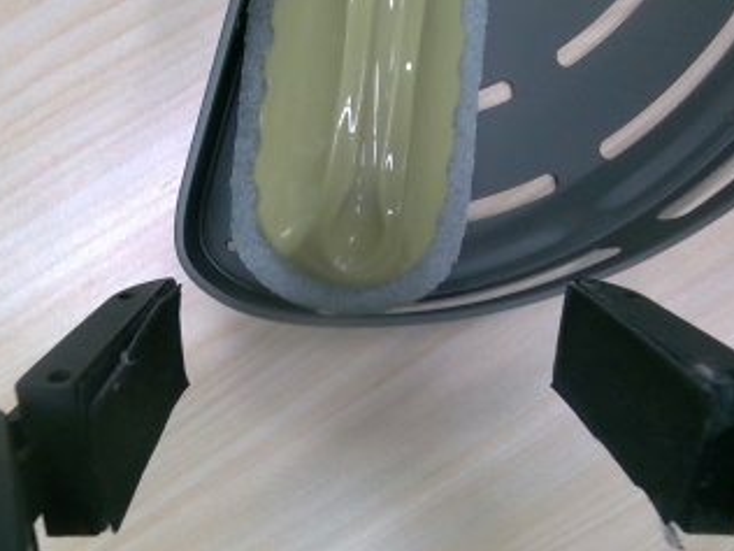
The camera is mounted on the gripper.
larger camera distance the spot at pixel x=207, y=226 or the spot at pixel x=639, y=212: the spot at pixel x=639, y=212
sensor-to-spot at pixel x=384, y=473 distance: 0.212 meters
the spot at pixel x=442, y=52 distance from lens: 0.159 meters
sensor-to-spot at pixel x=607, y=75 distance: 0.208 meters
